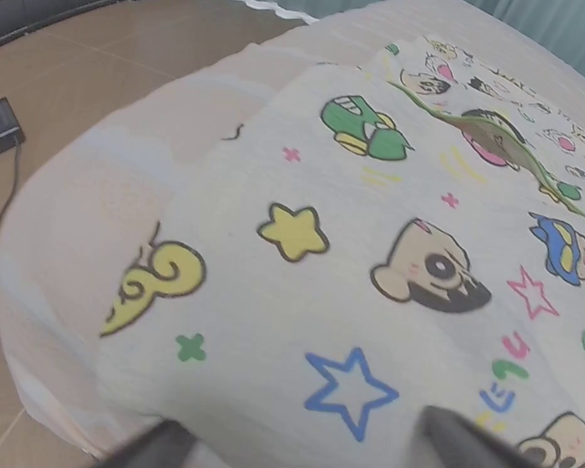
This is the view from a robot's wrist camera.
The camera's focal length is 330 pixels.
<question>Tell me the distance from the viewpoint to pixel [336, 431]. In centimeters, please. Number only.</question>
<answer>7.4</answer>
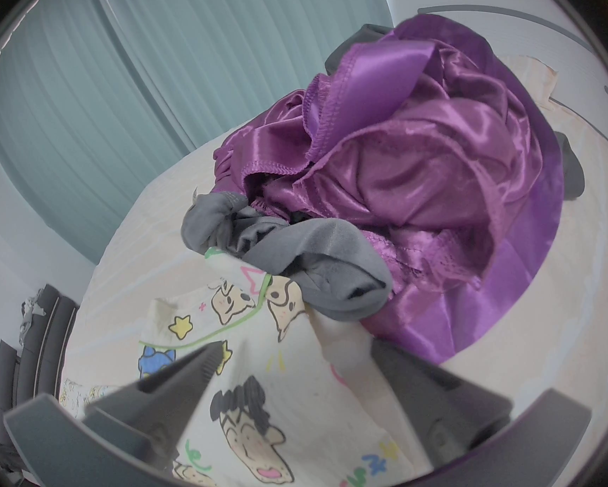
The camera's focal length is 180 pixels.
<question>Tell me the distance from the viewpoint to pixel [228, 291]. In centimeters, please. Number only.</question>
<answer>13.1</answer>
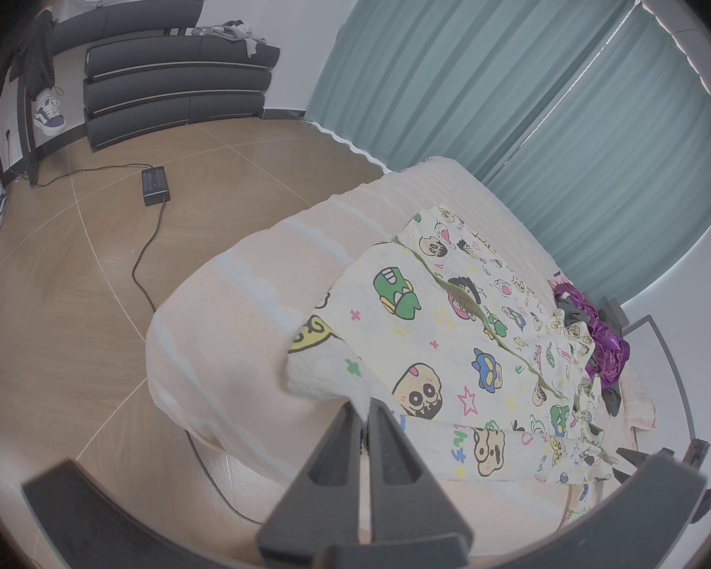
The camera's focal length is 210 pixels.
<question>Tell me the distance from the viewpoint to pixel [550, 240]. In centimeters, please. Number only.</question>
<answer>127.6</answer>
